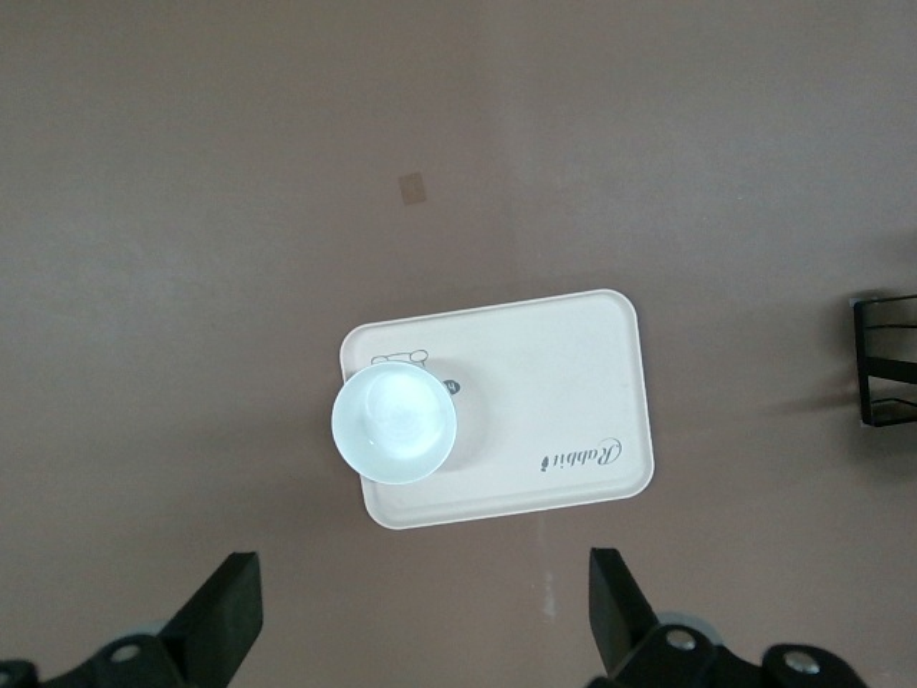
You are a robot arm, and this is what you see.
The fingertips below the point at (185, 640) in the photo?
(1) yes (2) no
2
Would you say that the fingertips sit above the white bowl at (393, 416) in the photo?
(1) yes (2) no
2
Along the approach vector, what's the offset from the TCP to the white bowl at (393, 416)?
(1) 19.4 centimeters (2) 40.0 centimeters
2
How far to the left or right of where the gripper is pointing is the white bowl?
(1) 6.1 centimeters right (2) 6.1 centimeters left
2
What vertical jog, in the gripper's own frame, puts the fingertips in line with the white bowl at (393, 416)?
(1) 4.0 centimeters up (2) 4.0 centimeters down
2
